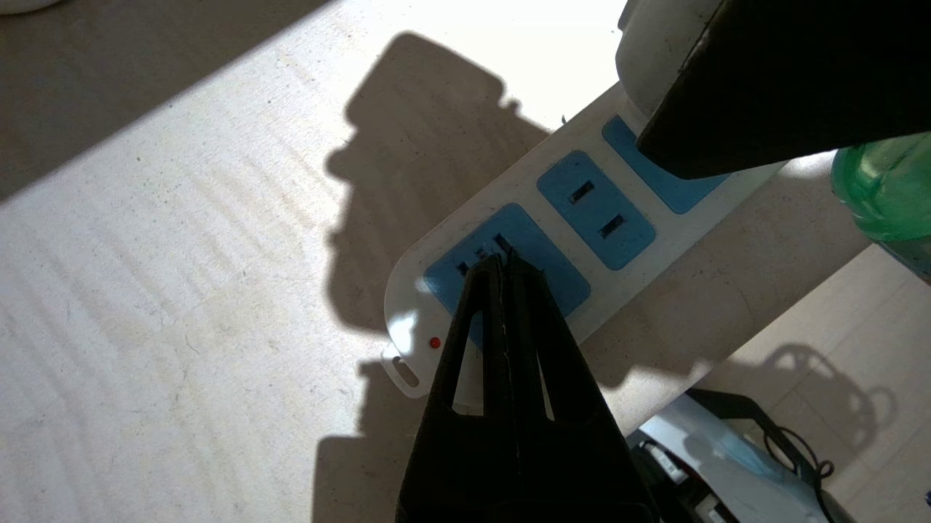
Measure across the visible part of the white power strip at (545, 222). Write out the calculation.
Physical span ~ 5.6 cm
Edge pixels: (504, 171), (617, 309)
Span in pixels = sqrt((617 - 504)**2 + (309 - 171)**2) = 178 px
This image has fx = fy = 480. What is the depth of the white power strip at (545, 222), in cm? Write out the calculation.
Distance = focal length * physical span / span in pixels = 480 * 5.6 / 178 = 15.1 cm
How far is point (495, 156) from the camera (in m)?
0.180
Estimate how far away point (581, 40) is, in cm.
18.7
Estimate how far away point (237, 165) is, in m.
0.182
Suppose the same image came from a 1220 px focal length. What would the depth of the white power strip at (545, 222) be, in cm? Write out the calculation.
Distance = focal length * physical span / span in pixels = 1220 * 5.6 / 178 = 38.4 cm
